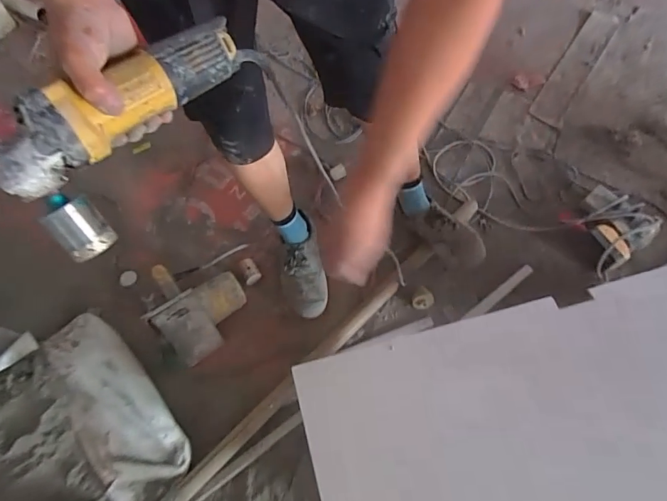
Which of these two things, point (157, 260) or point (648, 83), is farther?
point (648, 83)

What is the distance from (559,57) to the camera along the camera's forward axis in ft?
4.741

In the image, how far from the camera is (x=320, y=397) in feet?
1.921

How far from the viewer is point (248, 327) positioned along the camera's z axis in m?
1.010

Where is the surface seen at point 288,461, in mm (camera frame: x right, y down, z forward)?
(-90, 420, 859)

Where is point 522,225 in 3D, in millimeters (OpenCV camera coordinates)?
(493, -66, 1126)

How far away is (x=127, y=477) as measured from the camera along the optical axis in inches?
32.55

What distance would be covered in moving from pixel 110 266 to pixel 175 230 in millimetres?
180

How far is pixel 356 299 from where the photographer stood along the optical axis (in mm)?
1035

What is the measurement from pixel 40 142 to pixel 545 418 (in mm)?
651

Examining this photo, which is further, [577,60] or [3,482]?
[577,60]

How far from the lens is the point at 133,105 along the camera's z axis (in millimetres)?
403

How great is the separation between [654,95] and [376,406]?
4.440 ft

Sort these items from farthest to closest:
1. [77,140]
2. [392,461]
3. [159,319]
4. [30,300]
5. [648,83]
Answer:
[648,83]
[30,300]
[159,319]
[392,461]
[77,140]

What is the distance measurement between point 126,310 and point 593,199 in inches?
47.71

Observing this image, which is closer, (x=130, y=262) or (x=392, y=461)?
(x=392, y=461)

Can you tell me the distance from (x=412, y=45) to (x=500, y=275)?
0.801 meters

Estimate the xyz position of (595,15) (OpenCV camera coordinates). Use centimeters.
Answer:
(92.5, -82.9, 152.3)

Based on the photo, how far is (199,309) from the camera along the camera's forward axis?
0.940m

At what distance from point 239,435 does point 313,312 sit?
0.297m

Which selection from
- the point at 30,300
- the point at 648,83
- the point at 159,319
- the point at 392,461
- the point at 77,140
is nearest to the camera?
the point at 77,140

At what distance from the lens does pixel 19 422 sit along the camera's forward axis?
891 millimetres

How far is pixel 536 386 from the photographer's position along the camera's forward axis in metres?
0.600
